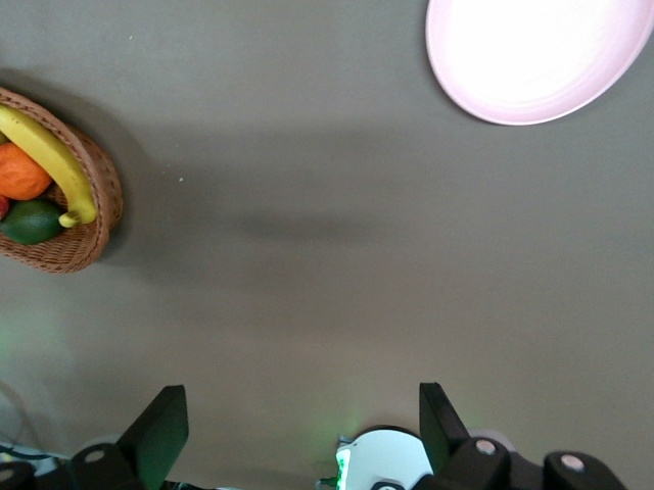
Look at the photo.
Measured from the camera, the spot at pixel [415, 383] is 590 millimetres away.
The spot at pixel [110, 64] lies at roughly 498 millimetres from the camera.
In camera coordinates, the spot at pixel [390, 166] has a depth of 473 millimetres.
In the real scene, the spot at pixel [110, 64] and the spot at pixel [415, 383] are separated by 603 millimetres, point to point.
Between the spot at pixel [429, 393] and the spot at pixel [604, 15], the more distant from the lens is the spot at pixel [604, 15].
